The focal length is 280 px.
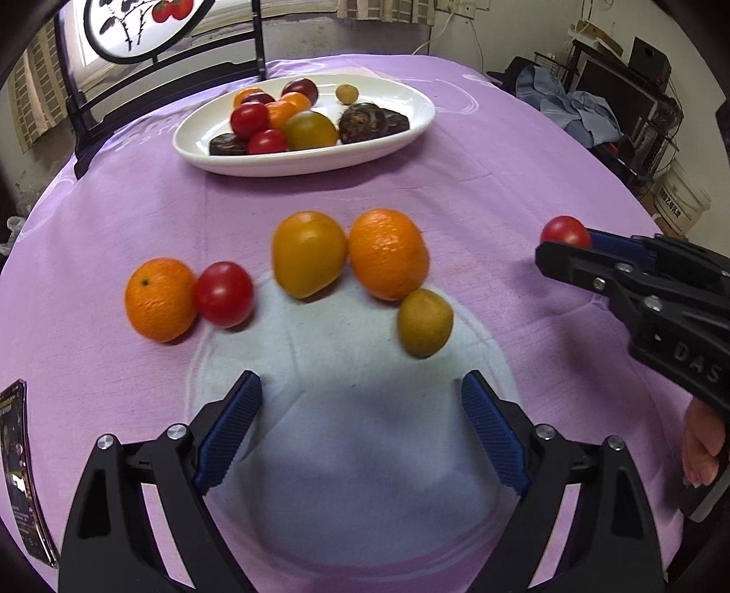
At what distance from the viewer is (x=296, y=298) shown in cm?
14.0

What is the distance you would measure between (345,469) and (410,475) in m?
0.03

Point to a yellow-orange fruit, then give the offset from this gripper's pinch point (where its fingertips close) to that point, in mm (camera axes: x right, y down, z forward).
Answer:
(308, 252), offset (-22, -55, -12)

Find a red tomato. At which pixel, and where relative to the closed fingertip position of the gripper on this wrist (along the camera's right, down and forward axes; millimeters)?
(223, 294), offset (-61, -37, -16)

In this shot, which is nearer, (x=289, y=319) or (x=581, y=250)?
(x=581, y=250)

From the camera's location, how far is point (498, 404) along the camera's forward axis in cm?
8.4

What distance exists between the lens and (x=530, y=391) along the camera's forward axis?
116 mm

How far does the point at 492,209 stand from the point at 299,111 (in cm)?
17.5

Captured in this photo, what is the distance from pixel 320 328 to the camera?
13.2cm

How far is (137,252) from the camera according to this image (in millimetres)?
153

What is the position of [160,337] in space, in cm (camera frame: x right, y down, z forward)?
(-9.8, 1.8, 11.1)

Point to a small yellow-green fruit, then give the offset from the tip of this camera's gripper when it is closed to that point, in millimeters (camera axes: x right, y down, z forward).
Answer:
(424, 323), offset (26, -26, -19)

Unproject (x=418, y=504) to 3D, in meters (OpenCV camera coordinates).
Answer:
(0.024, 0.083, 0.090)

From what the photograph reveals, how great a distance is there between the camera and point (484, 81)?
369 millimetres

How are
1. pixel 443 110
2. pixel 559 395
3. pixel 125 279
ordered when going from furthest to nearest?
pixel 443 110, pixel 125 279, pixel 559 395

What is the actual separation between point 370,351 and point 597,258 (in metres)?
0.11

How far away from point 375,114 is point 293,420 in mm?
199

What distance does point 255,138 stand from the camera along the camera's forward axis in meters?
0.16

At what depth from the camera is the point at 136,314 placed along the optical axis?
0.10 meters

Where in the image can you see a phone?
(20, 475)

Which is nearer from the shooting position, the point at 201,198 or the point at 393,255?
the point at 393,255
